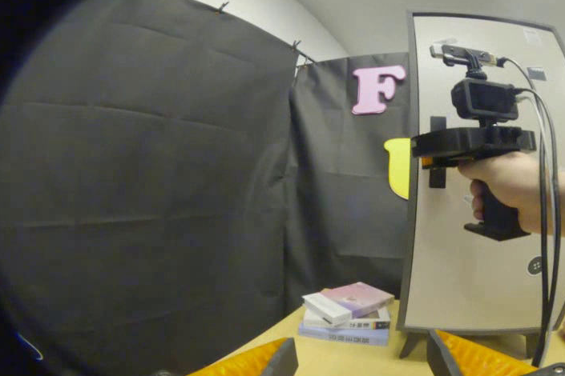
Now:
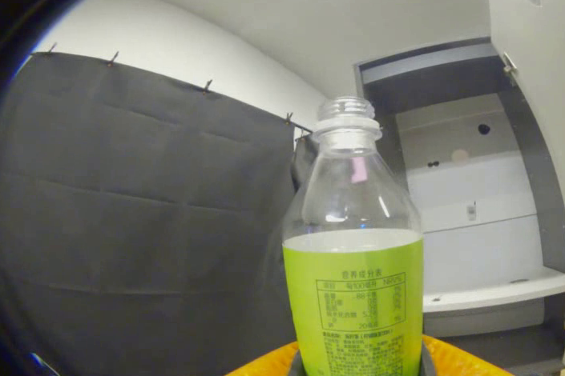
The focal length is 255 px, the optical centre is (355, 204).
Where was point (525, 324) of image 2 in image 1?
hidden
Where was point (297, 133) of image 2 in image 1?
[301, 60]
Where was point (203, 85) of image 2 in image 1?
[217, 6]
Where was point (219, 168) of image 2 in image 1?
[219, 85]
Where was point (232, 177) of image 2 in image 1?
[231, 95]
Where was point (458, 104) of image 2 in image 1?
hidden
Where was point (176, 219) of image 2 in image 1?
[167, 136]
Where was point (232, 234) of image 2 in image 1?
[223, 156]
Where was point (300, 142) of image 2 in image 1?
[303, 69]
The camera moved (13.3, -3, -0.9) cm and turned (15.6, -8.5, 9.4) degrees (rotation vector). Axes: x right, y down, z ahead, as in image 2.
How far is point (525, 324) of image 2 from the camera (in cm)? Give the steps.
Match in image 1: hidden, so can't triangulate
Depth: about 54.4 cm
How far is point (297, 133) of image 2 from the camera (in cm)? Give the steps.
Match in image 1: (301, 60)
Lens distortion: too large to triangulate
Depth: about 162.9 cm
